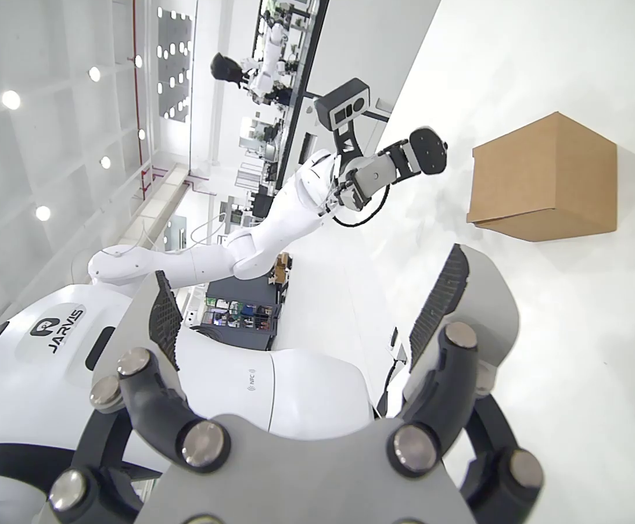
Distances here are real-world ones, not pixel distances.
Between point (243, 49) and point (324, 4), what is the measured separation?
6849 millimetres

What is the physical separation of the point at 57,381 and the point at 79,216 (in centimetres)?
646.8

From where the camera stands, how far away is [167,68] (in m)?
5.922

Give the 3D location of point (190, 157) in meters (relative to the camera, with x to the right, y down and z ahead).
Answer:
(-3.250, -2.619, 6.856)

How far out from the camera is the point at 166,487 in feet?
0.172

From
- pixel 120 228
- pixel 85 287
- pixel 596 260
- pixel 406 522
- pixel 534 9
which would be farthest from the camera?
pixel 120 228

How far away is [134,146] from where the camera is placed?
6295mm

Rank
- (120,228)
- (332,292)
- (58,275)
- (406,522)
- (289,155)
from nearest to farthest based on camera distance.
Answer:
(406,522) < (289,155) < (332,292) < (58,275) < (120,228)

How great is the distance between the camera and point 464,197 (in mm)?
402

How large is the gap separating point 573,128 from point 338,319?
2306 mm

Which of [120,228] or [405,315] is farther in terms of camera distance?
[120,228]

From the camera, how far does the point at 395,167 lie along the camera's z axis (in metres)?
0.362

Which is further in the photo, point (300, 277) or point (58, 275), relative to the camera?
point (58, 275)

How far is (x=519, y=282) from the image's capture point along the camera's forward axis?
302mm

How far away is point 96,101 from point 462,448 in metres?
7.203

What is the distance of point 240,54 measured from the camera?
6.012 m

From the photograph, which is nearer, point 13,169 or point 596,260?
point 596,260

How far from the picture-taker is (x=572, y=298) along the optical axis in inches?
9.67

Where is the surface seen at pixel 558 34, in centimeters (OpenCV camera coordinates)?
(27.7, -26.0, 28.5)

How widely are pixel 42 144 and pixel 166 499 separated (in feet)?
20.687

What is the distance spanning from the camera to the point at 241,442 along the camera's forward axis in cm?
6.1

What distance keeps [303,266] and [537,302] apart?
3.724m

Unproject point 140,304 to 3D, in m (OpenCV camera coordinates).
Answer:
(-0.063, 0.015, 0.096)
